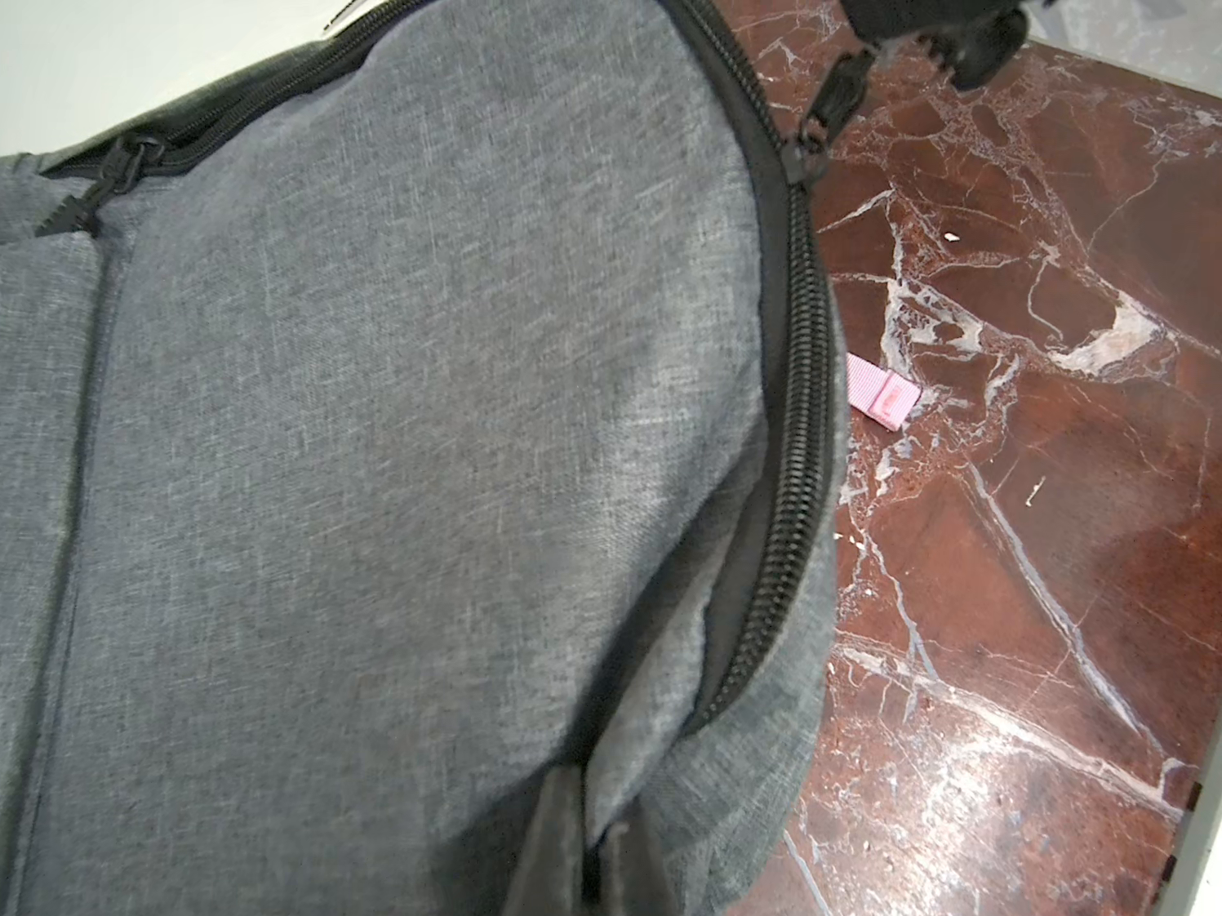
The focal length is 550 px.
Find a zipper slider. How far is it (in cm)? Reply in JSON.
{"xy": [136, 149], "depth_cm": 20.0}
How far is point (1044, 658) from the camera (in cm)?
21.9
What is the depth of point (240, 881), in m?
0.118
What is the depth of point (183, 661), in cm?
13.9
